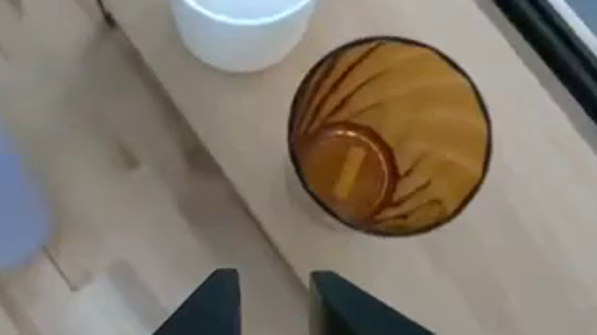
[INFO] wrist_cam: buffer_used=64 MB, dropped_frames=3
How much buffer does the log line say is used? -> 64 MB
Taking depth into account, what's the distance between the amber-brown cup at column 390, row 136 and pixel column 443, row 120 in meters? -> ~0.063 meters
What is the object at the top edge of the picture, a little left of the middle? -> It is a white, rounded container that looks like a cup.
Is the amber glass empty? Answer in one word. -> Yes
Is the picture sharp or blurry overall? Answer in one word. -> Blurry
